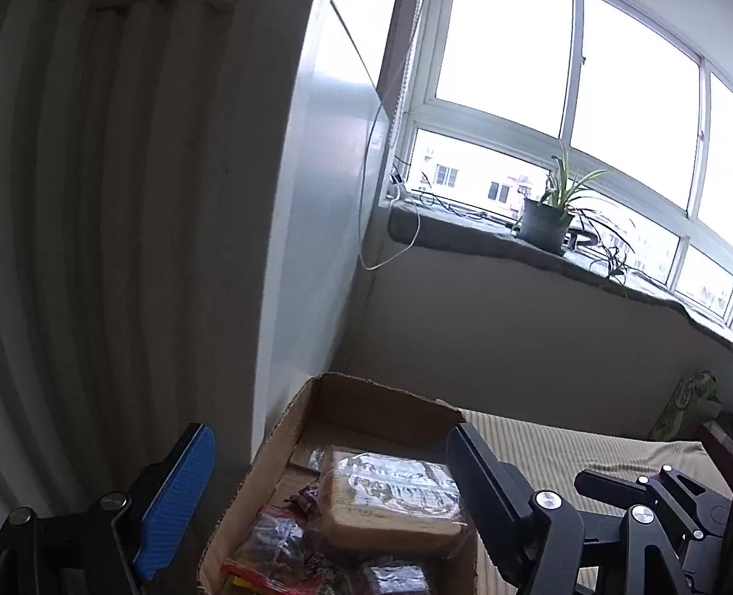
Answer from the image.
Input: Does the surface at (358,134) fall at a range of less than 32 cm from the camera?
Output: No.
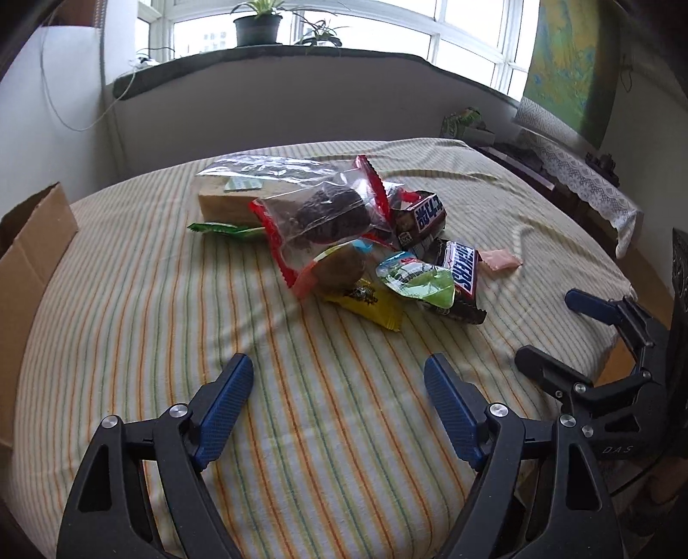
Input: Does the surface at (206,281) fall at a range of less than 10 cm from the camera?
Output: No.
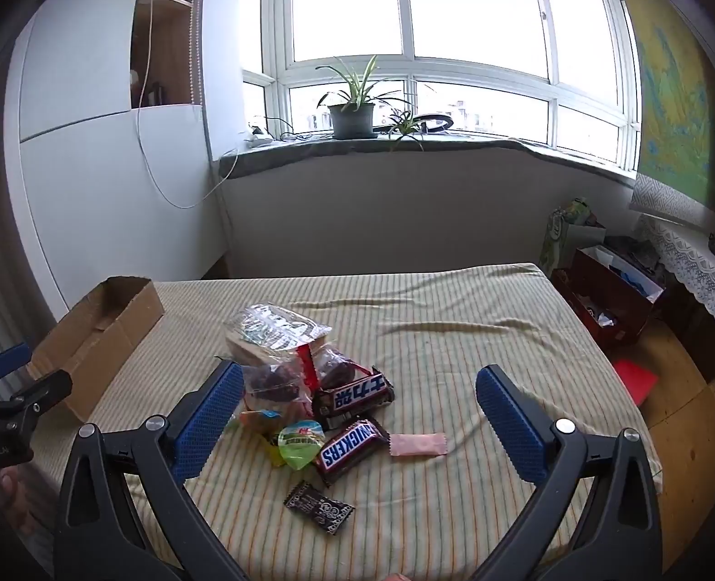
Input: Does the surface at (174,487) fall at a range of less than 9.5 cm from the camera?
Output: Yes.
